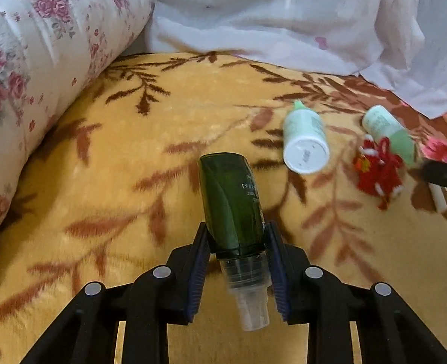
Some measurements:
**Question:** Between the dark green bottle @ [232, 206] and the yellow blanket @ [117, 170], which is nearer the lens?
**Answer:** The dark green bottle is nearer.

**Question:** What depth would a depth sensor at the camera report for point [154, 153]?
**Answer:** Point [154, 153] sits about 23.5 cm away.

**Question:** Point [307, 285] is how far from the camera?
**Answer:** I'd say 7.1 cm.

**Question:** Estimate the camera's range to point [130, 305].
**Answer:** It's roughly 6.2 cm from the lens.

